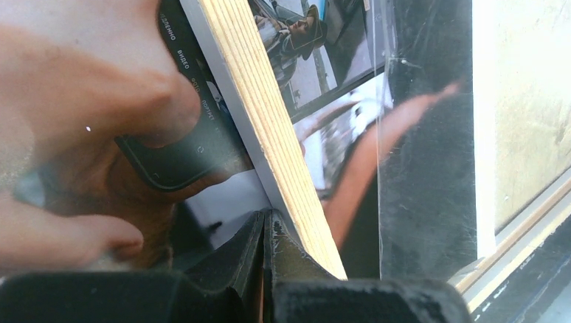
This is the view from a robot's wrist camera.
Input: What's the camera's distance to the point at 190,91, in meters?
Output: about 0.121 meters
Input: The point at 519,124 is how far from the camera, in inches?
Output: about 9.7 inches
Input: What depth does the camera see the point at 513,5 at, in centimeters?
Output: about 20.2 centimeters
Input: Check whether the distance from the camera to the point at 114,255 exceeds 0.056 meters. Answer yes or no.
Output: yes
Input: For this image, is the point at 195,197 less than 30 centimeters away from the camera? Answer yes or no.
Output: yes
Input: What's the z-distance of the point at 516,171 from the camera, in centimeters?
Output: about 26.4 centimeters
